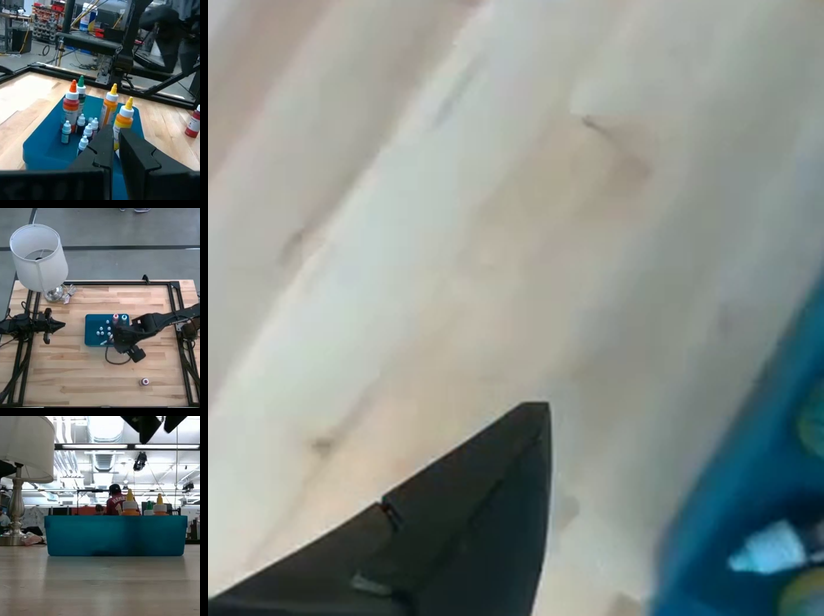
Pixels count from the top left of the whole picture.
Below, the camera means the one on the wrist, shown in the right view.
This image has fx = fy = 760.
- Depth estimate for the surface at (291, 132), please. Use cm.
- 29.8 cm
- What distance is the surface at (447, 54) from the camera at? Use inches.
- 11.6 in
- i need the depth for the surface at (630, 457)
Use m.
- 0.285 m
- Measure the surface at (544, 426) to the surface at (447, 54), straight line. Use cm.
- 22.3 cm
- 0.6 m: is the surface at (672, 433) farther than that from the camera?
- no
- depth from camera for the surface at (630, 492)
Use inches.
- 11.2 in
